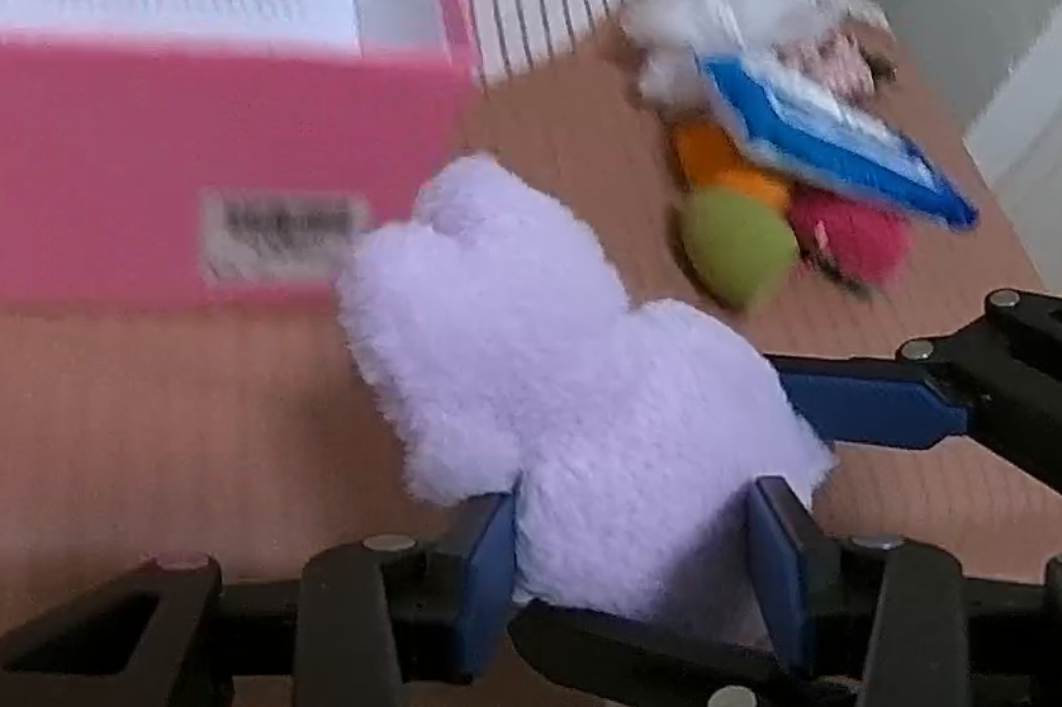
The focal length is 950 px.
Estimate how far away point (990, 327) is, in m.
0.214
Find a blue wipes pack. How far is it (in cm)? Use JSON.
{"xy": [830, 140], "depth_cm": 36.6}
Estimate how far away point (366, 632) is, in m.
0.082
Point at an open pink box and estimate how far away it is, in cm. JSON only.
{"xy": [108, 133], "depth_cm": 21.2}
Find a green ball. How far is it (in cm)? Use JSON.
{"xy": [735, 247], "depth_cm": 35.3}
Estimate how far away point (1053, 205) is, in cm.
98.3
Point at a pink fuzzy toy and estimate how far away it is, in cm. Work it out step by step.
Pixel: (856, 247)
Opposite edges: (834, 277), (859, 201)
Span in the image = √((859 - 834)² + (277 - 201)²) = 80 px
Physical span ≈ 3.4 cm
Depth = focal length × physical span / span in the image = 950 × 3.4 / 80 = 40.4 cm
